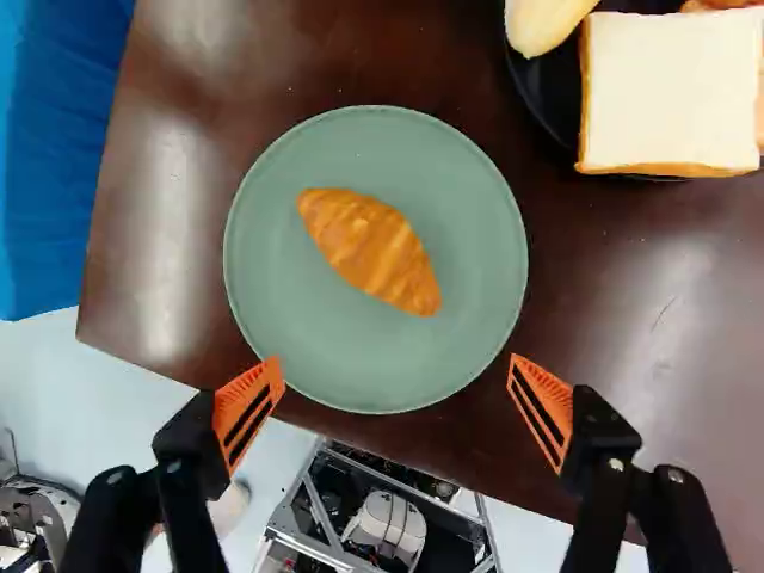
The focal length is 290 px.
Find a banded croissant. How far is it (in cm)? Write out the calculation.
Location: (371, 251)
Opposite edges: (297, 207), (436, 280)
Span in pixels = sqrt((436 - 297)**2 + (280 - 207)**2) = 157 px
Actual span ~ 12.4 cm
Depth = focal length * actual span / span in pixels = 290 * 12.4 / 157 = 22.9 cm
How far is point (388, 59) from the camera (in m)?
0.233
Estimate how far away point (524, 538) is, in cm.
107.2
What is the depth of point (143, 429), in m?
1.105
